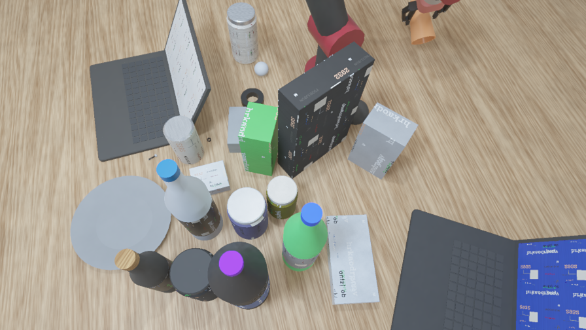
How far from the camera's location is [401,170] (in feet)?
2.744

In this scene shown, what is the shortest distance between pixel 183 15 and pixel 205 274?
0.613 m

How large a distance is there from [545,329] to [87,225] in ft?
3.120

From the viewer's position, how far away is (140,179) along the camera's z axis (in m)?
0.776

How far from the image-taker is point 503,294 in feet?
2.318

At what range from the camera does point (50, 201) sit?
2.502ft

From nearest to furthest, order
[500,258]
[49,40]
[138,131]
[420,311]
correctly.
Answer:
[420,311] < [500,258] < [138,131] < [49,40]

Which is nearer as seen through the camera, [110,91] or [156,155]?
[156,155]

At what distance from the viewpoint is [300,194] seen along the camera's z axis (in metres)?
0.797

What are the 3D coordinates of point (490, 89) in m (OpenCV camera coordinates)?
(0.571, -0.219, 0.962)

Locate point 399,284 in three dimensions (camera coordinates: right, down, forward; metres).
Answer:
(0.228, 0.254, 0.708)

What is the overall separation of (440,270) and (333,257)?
0.240m

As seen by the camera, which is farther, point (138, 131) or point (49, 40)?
point (49, 40)

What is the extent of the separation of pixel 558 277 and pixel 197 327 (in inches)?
28.25

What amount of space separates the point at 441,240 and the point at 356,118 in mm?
349

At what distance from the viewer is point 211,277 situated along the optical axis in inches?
18.65

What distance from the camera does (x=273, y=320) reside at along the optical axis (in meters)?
0.677

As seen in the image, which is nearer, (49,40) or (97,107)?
(97,107)

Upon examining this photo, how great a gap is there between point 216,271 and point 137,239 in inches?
14.14

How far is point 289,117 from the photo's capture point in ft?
1.969

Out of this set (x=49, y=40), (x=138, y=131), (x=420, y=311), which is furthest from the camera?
(x=49, y=40)

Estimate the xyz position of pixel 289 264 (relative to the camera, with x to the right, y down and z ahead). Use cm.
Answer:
(-0.7, 20.6, 68.6)

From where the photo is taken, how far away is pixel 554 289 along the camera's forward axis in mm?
644
